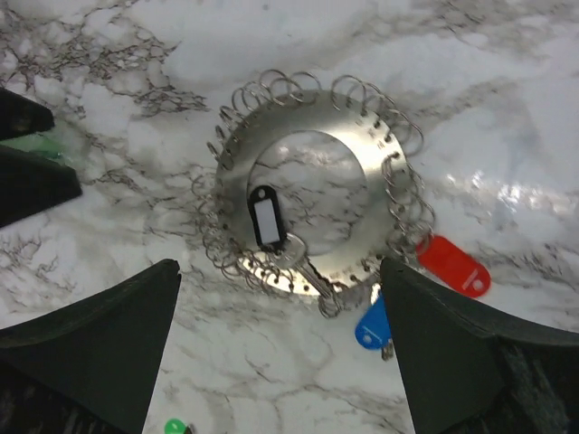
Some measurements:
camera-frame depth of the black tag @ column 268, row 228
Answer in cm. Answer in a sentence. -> The camera sees the black tag @ column 268, row 228 at a depth of 25.5 cm.
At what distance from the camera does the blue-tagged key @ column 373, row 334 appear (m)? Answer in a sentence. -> Along the camera's viewing axis, the blue-tagged key @ column 373, row 334 is 0.236 m out.
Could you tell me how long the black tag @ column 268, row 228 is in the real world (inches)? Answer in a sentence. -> The real-world length of the black tag @ column 268, row 228 comes to approximately 1.8 in.
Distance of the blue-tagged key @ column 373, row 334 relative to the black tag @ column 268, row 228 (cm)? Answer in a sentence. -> The direct distance between the black tag @ column 268, row 228 and the blue-tagged key @ column 373, row 334 works out to 10.2 cm.
